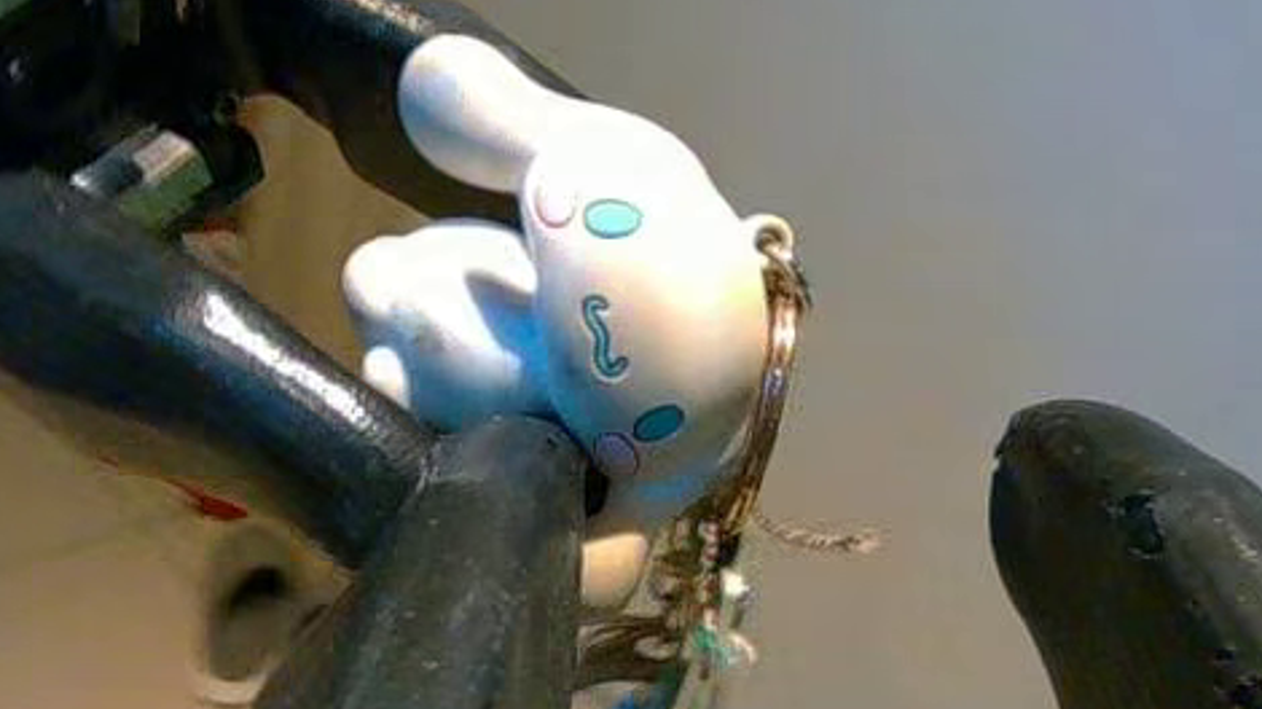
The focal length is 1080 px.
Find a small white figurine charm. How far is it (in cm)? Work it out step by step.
Pixel: (616, 320)
Opposite edges: (445, 426), (664, 131)
Apparent size = √((664 − 445)² + (426 − 131)²) = 367 px
True size ≈ 3.5 cm
Depth = focal length × true size / apparent size = 1080 × 3.5 / 367 = 10.3 cm
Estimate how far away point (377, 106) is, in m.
0.127
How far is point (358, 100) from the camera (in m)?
0.129
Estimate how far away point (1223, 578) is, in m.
0.067
